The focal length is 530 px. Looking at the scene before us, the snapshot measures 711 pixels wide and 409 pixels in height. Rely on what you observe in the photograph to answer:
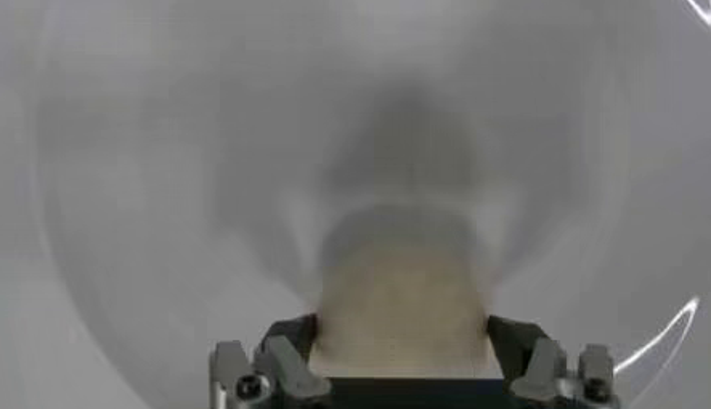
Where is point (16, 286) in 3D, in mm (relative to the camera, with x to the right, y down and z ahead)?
(-153, 37, 243)

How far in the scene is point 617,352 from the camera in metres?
0.25

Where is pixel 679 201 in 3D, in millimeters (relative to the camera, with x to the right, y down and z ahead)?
(163, -2, 256)

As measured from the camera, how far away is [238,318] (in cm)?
24.6

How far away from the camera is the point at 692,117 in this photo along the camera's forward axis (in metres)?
0.25

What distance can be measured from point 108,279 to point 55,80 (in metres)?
0.09

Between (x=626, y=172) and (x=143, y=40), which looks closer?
(x=143, y=40)

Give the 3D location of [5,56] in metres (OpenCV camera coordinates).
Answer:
(-0.156, -0.066, 0.240)

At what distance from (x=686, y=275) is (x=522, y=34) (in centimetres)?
14.4

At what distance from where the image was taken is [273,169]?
9.66 inches

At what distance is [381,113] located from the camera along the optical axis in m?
0.25

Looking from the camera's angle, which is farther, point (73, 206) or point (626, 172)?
point (626, 172)

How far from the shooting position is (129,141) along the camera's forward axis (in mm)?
237

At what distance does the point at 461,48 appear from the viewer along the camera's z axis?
249mm

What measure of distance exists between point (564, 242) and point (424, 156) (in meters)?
0.08

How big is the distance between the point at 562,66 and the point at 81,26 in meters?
0.22

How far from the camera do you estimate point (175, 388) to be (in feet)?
0.80

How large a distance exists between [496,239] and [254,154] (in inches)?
4.83

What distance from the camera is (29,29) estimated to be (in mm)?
240

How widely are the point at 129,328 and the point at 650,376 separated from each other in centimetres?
24.9
